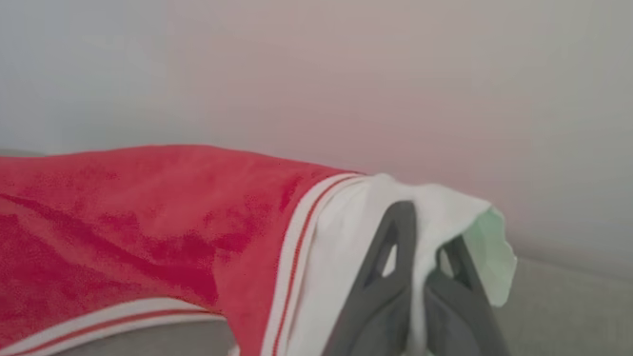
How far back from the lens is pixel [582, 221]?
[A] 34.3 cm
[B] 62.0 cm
[A]
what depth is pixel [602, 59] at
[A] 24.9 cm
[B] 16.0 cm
[A]
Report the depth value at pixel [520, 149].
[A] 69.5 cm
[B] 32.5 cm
[B]
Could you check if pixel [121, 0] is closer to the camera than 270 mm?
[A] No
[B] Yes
[A]
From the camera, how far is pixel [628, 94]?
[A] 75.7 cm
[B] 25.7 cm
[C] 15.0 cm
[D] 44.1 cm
[B]
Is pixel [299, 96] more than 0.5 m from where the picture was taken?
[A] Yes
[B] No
[B]
